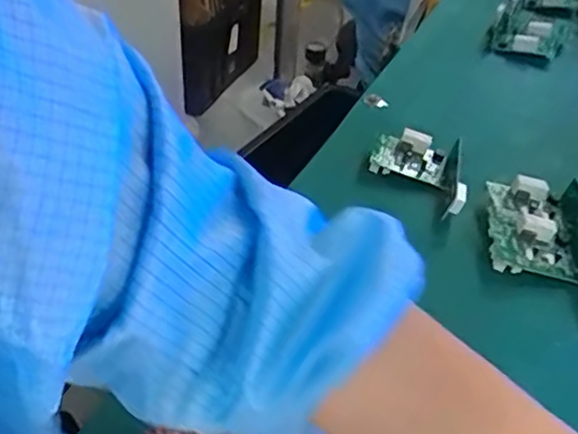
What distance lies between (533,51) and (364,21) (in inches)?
24.89

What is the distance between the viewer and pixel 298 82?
1173 millimetres

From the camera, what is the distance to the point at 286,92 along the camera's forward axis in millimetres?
1155

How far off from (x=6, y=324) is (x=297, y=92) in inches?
39.90

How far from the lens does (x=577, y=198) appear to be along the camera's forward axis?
582 millimetres

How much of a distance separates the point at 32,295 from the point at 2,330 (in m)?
0.014

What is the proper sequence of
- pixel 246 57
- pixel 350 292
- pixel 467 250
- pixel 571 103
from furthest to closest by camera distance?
1. pixel 246 57
2. pixel 571 103
3. pixel 467 250
4. pixel 350 292

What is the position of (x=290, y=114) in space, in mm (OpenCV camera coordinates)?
(2, -175, 1088)

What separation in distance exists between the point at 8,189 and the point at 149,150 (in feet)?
0.212

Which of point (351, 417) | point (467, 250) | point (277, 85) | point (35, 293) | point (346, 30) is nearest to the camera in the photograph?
point (35, 293)

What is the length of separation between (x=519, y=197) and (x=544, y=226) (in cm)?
4.8

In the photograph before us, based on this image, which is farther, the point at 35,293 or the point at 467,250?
the point at 467,250

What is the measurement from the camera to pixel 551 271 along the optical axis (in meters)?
0.529

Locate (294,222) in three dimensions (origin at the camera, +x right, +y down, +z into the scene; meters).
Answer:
(0.002, 0.002, 0.288)

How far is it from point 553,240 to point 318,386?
0.347 metres

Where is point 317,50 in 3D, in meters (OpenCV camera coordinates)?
(0.053, -0.311, 1.185)

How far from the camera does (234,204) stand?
27.8 cm

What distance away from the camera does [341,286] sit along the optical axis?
27.3 centimetres

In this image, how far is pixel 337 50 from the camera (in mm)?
1557

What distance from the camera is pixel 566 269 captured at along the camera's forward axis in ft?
1.721

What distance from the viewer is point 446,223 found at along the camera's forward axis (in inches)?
22.40

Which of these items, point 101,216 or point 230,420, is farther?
point 230,420

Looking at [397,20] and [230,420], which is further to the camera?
[397,20]
